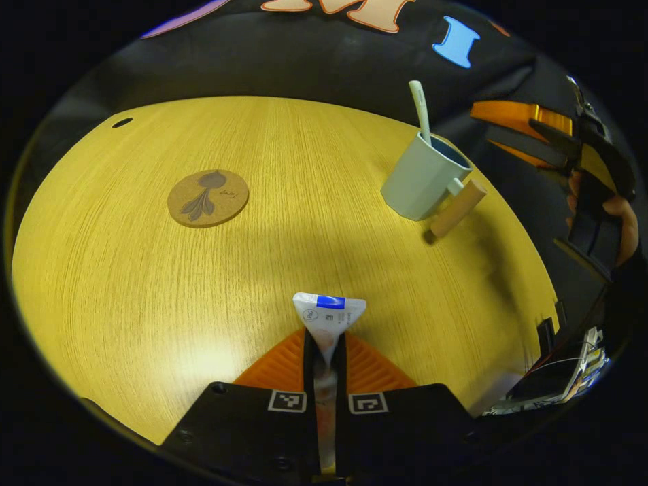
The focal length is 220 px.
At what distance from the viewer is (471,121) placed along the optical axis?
18.40 inches

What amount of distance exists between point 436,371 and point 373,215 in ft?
0.676

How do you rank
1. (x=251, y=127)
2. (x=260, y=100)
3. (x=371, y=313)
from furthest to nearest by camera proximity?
(x=260, y=100)
(x=251, y=127)
(x=371, y=313)

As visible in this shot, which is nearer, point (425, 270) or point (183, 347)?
point (183, 347)

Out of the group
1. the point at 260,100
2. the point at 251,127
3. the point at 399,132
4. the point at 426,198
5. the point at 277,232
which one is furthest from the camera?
the point at 399,132

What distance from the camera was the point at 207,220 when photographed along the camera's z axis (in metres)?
0.181

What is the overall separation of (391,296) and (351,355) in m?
0.098

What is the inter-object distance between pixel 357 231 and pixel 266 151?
182 mm

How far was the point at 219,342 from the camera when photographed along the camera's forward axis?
0.421ft

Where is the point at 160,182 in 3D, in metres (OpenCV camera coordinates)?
(-0.194, -0.082, 0.194)

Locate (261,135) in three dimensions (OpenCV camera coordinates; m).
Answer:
(-0.101, -0.195, 0.300)

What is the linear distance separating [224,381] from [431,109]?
78.5 cm

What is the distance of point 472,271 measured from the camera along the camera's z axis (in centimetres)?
24.2

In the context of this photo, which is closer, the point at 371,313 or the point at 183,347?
the point at 183,347

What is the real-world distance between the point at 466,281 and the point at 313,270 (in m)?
0.196

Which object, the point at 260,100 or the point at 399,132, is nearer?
the point at 260,100

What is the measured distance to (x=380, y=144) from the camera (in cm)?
39.0

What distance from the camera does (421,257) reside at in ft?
0.754

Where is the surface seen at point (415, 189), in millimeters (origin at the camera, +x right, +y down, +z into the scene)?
(103, -68, 223)

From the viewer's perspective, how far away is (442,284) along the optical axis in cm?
21.4

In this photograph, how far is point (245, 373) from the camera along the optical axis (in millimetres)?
84

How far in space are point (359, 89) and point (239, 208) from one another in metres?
0.535

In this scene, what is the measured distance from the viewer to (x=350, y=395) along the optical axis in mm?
65
